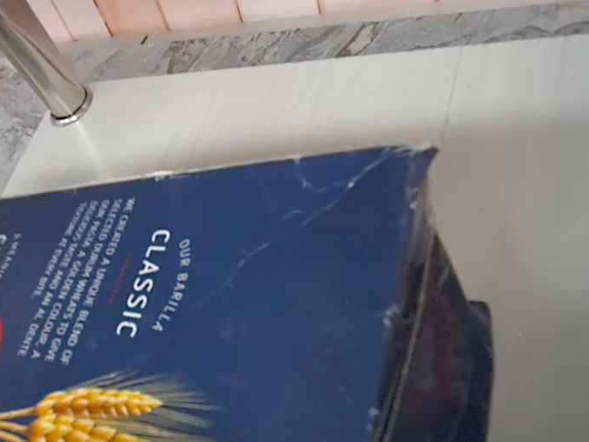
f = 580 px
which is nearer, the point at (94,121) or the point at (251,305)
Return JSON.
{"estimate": "point at (251,305)"}

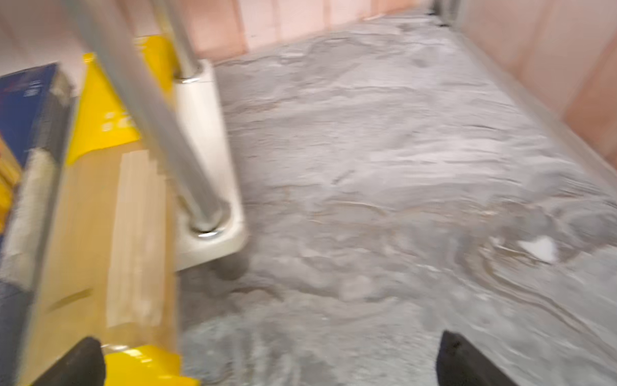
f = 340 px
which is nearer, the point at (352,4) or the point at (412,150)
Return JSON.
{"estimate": "point at (412,150)"}

